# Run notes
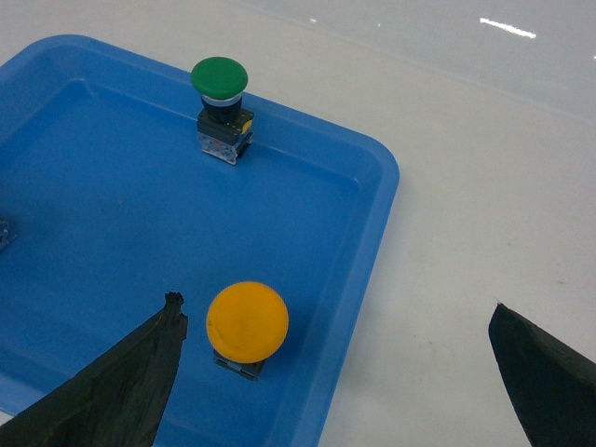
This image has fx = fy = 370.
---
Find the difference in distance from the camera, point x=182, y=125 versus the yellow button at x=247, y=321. ~15 cm
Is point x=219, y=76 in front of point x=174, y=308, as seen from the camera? no
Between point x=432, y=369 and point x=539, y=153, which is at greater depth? point x=539, y=153
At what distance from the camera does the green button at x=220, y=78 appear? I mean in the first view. ~25 cm
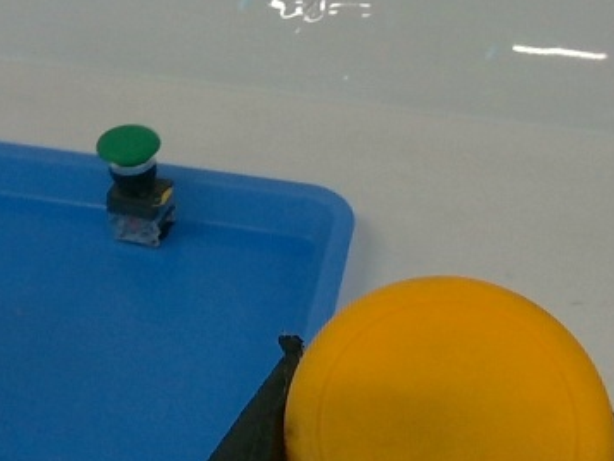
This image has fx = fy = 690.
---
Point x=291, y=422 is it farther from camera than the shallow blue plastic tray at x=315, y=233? no
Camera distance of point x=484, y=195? ~52 cm
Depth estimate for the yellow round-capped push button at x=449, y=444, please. ~7 cm
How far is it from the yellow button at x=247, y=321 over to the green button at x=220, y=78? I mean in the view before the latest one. ~16 cm
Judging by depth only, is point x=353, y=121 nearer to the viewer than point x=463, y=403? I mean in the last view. no
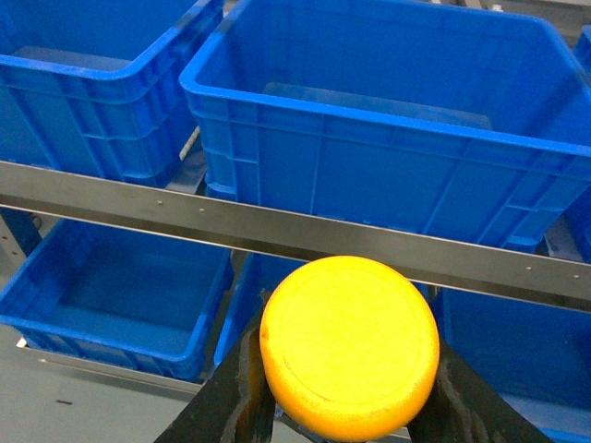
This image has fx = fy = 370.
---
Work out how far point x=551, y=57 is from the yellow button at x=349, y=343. ~56 cm
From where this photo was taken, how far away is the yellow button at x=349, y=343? ~7 cm
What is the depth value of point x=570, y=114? ~40 cm
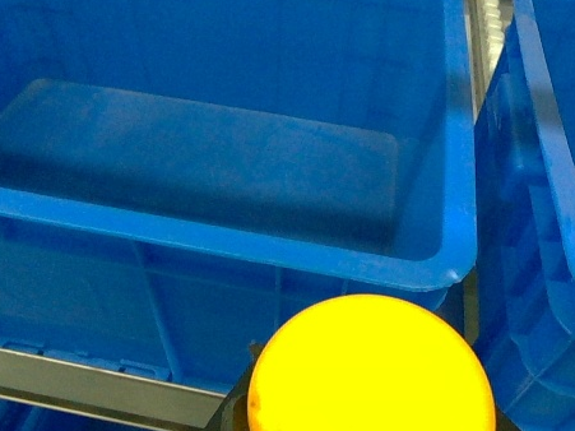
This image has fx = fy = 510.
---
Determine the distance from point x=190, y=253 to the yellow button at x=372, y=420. ~16 cm
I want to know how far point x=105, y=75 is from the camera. ~55 cm
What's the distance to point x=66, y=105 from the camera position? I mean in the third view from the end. ~61 cm
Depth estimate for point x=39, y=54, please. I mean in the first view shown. ~31 cm
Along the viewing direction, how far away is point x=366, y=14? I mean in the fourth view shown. ~44 cm
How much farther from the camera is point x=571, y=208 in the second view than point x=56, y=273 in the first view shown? 26 cm
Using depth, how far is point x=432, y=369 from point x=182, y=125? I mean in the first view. ~27 cm
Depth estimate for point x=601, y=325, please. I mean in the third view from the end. ~43 cm
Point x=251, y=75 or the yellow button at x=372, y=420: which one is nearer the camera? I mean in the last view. the yellow button at x=372, y=420
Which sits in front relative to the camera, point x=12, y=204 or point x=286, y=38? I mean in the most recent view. point x=12, y=204
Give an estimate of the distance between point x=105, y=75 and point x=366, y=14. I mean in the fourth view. ~27 cm
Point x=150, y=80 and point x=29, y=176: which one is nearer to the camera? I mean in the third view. point x=150, y=80
